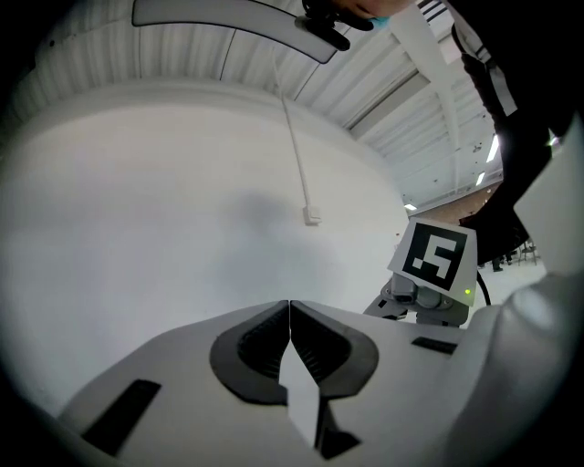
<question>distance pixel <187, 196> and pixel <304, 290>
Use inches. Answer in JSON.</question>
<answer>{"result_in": 25.1}</answer>
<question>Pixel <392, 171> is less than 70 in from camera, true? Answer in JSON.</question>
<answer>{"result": false}</answer>
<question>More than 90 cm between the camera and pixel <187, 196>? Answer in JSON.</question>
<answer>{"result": false}</answer>
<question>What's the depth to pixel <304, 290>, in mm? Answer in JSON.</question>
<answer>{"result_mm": 603}</answer>
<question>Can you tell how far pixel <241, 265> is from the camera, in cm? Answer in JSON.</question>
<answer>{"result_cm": 50.1}</answer>
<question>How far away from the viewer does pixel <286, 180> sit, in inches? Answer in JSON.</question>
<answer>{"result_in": 28.2}</answer>
